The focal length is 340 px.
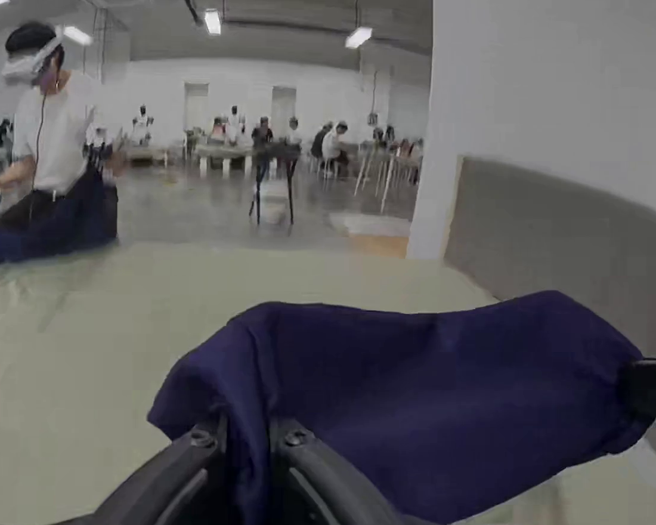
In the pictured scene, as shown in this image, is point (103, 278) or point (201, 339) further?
point (103, 278)

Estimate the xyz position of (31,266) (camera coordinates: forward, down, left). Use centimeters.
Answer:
(65.6, 0.4, 77.3)

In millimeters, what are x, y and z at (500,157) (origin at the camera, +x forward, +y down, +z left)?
(1047, -349, -596)

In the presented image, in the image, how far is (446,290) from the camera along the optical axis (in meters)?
0.928

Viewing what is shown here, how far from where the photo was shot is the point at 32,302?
20.26 inches

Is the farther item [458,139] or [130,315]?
[458,139]

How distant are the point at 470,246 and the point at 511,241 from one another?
185 millimetres

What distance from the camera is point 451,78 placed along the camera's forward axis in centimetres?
128.3

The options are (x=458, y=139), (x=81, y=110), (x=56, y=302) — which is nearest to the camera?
(x=56, y=302)

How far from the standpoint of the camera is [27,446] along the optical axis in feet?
0.811

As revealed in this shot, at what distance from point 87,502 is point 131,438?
0.334ft

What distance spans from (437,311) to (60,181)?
132.8cm

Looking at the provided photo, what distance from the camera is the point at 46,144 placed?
0.904m

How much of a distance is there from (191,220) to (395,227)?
2.134 m

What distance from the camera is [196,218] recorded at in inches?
123.71

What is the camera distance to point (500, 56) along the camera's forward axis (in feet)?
3.194

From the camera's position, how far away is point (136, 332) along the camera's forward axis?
0.518m

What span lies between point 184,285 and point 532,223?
87.3cm

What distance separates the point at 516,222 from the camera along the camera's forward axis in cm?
84.7

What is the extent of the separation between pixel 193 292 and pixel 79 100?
932 mm

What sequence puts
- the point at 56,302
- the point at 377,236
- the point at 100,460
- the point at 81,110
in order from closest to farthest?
the point at 100,460 < the point at 56,302 < the point at 81,110 < the point at 377,236

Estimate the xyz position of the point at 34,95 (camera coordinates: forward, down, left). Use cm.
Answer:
(85.7, -68.2, 107.7)

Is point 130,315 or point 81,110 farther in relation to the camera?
point 81,110
